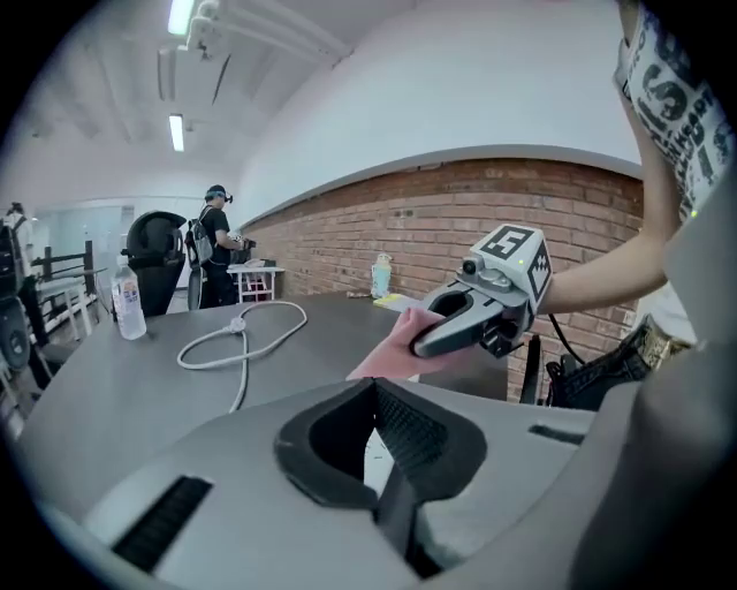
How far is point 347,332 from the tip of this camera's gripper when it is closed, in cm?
37.9

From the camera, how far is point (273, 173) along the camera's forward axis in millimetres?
1722

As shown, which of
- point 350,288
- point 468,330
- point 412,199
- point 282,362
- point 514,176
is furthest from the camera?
point 350,288

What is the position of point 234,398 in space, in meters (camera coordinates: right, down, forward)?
(-0.200, 0.156, 0.196)

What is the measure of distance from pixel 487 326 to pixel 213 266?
2029 mm

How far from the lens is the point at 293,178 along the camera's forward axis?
1.395 meters

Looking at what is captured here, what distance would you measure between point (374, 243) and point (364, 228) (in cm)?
13.6

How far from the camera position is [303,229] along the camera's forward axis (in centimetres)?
155.7

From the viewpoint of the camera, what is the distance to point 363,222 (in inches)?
42.14

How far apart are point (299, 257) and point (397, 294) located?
1.167 meters

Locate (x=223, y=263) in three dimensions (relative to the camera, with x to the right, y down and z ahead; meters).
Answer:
(-1.442, -0.293, 1.421)

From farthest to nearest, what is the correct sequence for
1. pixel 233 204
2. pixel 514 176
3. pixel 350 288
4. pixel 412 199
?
pixel 233 204, pixel 350 288, pixel 412 199, pixel 514 176

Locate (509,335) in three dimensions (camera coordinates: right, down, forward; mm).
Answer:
(164, 51, 169)

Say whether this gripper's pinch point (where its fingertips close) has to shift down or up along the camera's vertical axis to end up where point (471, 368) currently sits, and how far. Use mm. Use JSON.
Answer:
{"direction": "down", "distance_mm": 113}

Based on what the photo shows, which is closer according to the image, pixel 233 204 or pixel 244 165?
pixel 244 165

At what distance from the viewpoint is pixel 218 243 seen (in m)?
1.321

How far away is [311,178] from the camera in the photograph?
3.925 ft

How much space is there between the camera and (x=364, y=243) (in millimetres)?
1082

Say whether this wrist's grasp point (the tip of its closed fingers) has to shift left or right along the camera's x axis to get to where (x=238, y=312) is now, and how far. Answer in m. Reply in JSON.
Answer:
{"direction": "left", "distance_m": 0.448}

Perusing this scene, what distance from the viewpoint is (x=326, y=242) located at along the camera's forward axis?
1339 mm

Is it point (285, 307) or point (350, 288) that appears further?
point (350, 288)

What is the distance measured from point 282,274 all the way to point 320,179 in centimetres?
124.5

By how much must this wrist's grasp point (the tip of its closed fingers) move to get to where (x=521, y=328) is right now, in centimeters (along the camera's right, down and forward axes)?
(15.9, -1.3, 4.5)

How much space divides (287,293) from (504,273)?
2.069 meters

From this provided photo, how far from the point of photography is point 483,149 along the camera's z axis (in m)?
0.486

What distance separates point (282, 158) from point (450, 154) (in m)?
1.876

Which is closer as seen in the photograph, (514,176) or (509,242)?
(509,242)
